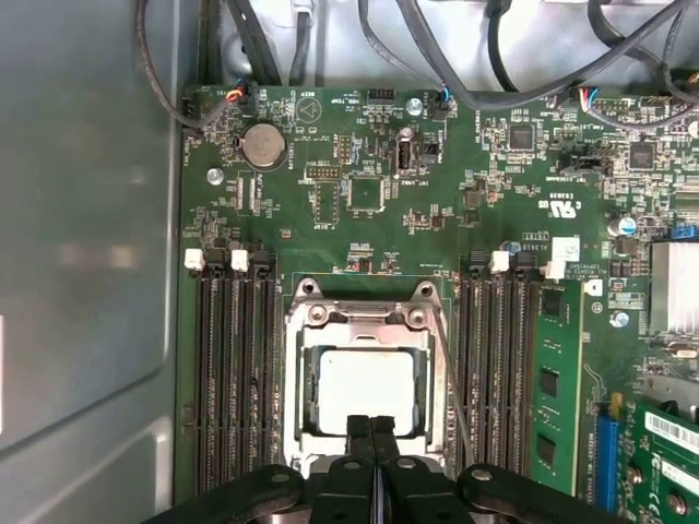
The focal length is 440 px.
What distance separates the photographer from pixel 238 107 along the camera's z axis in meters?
0.207

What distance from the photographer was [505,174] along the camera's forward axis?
0.677 feet

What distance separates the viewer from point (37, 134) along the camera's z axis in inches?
4.59

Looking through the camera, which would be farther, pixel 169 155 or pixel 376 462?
pixel 169 155

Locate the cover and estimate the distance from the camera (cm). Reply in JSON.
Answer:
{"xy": [367, 331], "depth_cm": 19.9}

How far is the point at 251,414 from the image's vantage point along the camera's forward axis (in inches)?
8.11

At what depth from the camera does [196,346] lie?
20.3 centimetres

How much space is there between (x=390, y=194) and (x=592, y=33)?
137 mm

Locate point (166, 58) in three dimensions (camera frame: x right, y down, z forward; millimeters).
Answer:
(-81, -93, 192)

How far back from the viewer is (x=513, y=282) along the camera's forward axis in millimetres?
200

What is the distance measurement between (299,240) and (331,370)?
0.205 feet

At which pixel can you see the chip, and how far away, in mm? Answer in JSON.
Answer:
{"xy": [367, 385], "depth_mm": 198}

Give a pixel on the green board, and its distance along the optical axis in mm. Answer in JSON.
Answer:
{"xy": [360, 165], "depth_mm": 207}

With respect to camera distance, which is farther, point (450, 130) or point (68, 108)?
point (450, 130)

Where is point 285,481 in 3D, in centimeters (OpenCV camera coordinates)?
(-1.5, 5.2, 10.3)

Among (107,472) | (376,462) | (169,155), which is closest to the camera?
(376,462)

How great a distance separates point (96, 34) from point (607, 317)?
0.240 m

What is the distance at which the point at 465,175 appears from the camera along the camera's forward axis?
20.6 cm

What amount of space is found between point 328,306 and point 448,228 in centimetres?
6.8

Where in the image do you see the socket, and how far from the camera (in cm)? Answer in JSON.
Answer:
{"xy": [298, 294], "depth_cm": 20.5}

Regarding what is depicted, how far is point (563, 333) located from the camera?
0.591ft
